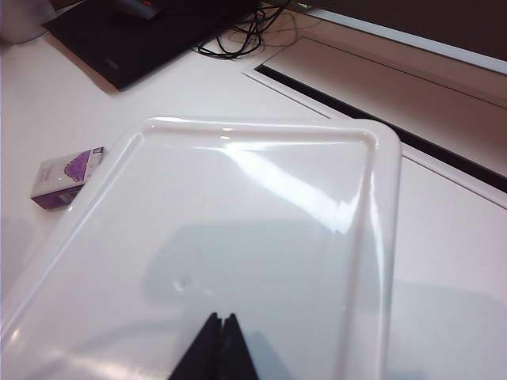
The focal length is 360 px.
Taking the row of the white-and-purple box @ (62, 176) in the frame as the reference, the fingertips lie below it.
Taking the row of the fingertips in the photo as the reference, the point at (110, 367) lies below it.
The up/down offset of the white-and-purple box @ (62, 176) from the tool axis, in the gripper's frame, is 10.9 cm down.
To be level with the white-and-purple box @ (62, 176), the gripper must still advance 27.0 cm.
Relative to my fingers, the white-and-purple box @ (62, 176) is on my left.
